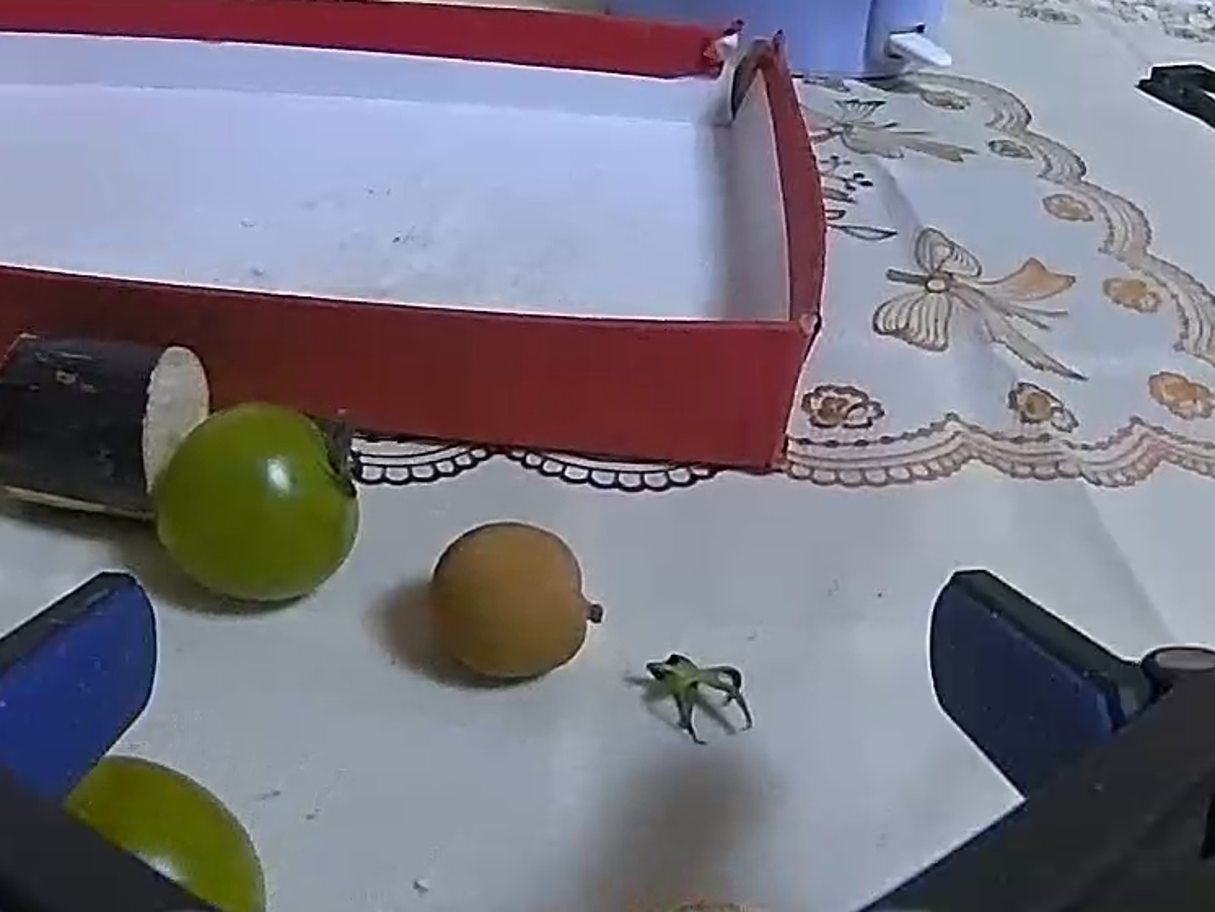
**Question:** Name the side of the longan where the green tomato at pixel [171, 837] isn't, right or left.
[A] right
[B] left
**Answer:** [A]

**Question:** Of the two upright gridlines in a rule-of-thirds overlay, which one, right or left, is more distant from the green tomato at pixel [171, 837]?
[A] right
[B] left
**Answer:** [A]

**Question:** With image rows numbered from the top starting at zero, is the row number of the green tomato at pixel [171, 837] smaller than that of the longan?
[A] yes
[B] no
**Answer:** [B]

